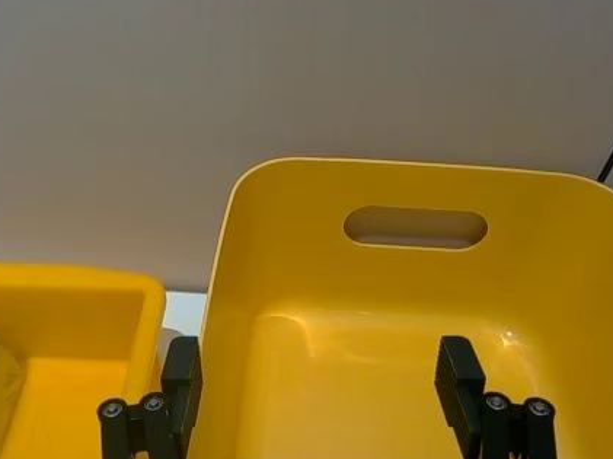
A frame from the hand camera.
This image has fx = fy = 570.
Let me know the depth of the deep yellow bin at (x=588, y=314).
31.6cm

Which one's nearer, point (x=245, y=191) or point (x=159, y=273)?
point (x=245, y=191)

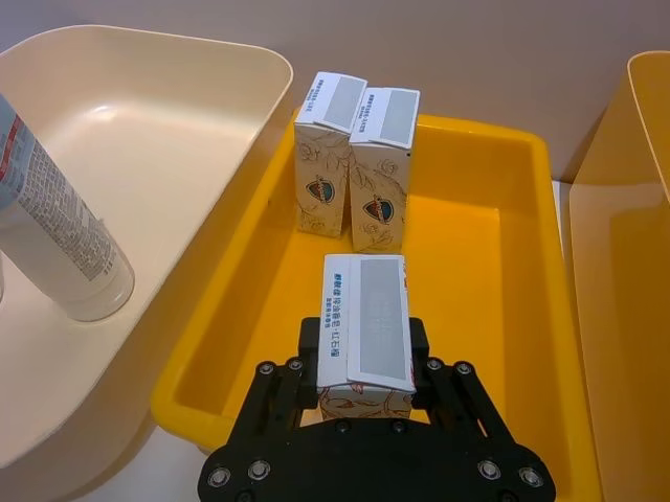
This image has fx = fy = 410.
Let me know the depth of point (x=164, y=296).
20.0cm

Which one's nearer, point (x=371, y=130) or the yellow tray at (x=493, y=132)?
point (x=371, y=130)

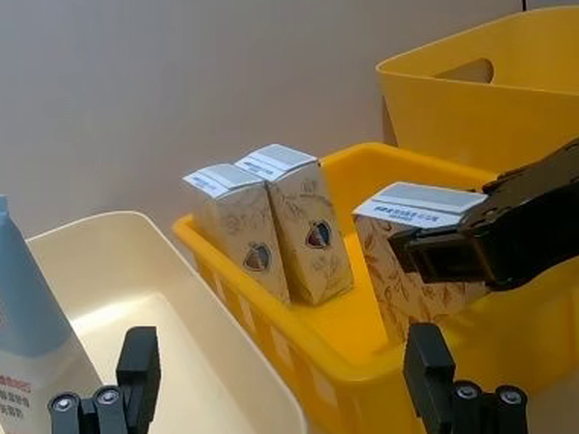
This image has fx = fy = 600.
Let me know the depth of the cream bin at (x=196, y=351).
38.2cm

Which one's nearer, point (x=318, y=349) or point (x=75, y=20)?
point (x=318, y=349)

